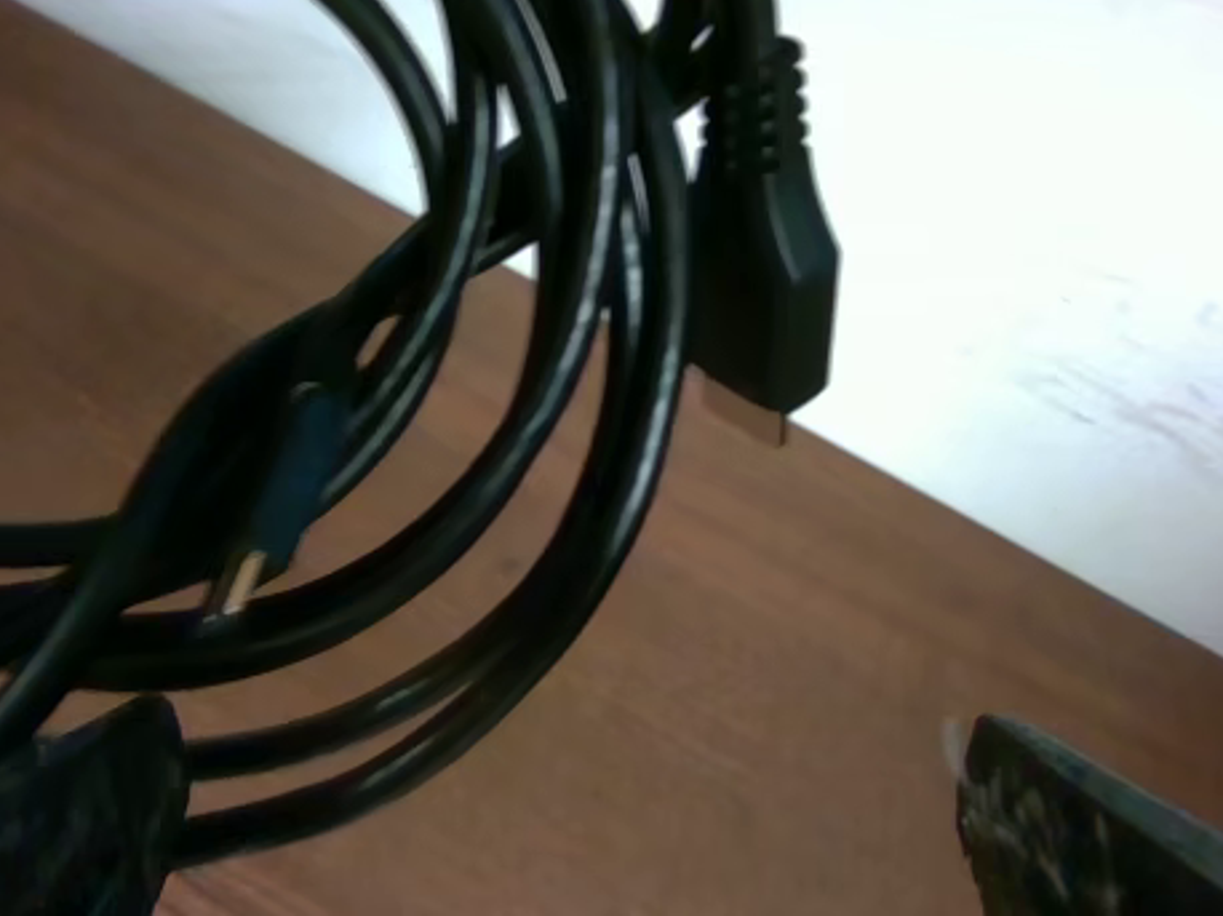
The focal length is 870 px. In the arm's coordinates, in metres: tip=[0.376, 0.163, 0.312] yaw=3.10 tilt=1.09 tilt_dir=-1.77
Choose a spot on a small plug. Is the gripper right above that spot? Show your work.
Small plug: pixel (762, 231)
Going straight down, the gripper lands: below the image
Gap right in the image ≈ 0.008 m
Gap up in the image ≈ 0.044 m
Image right, in the arm's axes = (cos(yaw), sin(yaw)) = (cos(3.10), sin(3.10)) = (-0.999, 0.042)
Image up, in the arm's axes = (-sin(yaw), cos(yaw)) = (-0.042, -0.999)
Move = gap right · image right + gap up · image up = 0.008 · (-0.999, 0.042) + 0.044 · (-0.042, -0.999) = (-0.010, -0.044) m
New position = tip + move = (0.376, 0.163) + (-0.010, -0.044) = (0.366, 0.119) m
Length of the move = √((-0.010)² + (-0.044)²) = 0.045 m
Lined up (within 0.02 m)? 0.045 ≥ 0.02, so no
